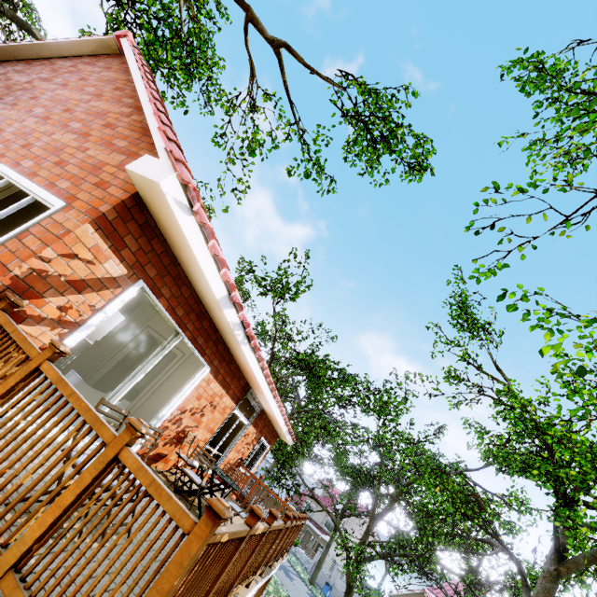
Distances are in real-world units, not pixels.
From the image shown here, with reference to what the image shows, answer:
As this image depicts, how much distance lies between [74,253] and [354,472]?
74.2ft

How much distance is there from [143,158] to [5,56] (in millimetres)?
7931

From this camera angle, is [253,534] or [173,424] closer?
[253,534]

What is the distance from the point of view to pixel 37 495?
186 cm

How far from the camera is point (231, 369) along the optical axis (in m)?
7.26

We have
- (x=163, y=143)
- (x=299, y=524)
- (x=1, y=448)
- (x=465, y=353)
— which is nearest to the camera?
(x=1, y=448)

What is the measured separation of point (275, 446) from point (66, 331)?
56.9ft

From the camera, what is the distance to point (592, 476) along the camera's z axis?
6473 millimetres

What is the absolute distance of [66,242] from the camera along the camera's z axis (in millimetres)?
3105

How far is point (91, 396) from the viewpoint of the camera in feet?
25.1

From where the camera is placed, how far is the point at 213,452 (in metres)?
8.62

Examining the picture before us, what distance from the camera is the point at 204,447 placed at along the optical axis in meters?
7.90

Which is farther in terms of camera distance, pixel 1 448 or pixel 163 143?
pixel 163 143

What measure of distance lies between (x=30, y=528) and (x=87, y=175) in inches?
146

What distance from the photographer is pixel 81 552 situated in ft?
5.50

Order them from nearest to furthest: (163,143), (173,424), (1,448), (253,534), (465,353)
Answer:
1. (1,448)
2. (253,534)
3. (163,143)
4. (173,424)
5. (465,353)

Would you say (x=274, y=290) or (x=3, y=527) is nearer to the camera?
(x=3, y=527)

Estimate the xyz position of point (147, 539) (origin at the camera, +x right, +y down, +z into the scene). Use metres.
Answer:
(-1.78, 2.84, 3.52)

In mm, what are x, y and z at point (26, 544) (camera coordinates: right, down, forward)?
(-1543, 1395, 1694)

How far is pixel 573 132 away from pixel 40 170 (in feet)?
24.9

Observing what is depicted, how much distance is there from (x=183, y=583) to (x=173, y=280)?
3.57 metres

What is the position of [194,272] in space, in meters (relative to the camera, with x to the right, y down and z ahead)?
(-1.51, -0.37, 4.33)

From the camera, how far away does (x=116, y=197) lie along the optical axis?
3430mm
